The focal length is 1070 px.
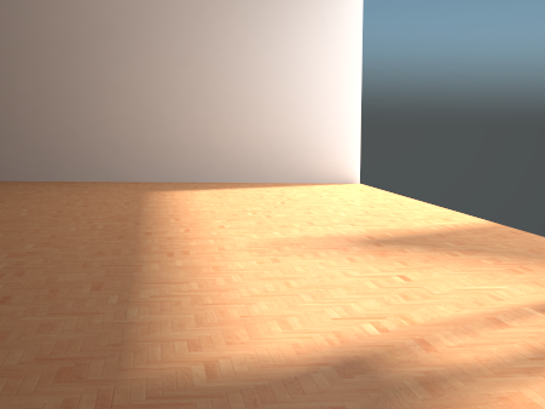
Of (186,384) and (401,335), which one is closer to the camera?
(186,384)

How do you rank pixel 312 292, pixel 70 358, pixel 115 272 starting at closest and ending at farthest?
pixel 70 358, pixel 312 292, pixel 115 272

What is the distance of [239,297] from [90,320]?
0.90 metres

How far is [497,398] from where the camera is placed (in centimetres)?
342

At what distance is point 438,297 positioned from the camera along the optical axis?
5.46 m

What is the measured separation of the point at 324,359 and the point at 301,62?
1248 cm

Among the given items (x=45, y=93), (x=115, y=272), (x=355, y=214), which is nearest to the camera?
(x=115, y=272)

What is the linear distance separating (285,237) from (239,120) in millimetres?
7998

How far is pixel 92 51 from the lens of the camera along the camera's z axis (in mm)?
15847

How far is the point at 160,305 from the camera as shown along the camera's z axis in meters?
5.18

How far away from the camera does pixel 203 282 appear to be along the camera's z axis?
19.5ft

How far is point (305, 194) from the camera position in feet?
44.8

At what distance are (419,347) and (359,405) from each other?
3.01ft

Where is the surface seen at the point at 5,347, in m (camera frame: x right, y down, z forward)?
(-1.00, 0.53, 4.22)

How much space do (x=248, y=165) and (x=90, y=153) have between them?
2315mm

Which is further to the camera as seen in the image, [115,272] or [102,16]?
[102,16]

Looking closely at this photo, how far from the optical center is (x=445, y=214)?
10.7 metres

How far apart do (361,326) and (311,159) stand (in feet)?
38.4

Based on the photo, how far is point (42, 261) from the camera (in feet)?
22.2

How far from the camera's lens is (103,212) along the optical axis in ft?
34.6

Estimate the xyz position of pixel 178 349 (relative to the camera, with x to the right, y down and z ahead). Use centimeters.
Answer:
(-35, 55, 419)

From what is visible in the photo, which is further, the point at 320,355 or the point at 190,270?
the point at 190,270

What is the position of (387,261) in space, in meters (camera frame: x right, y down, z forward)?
(0.74, 0.37, 6.87)
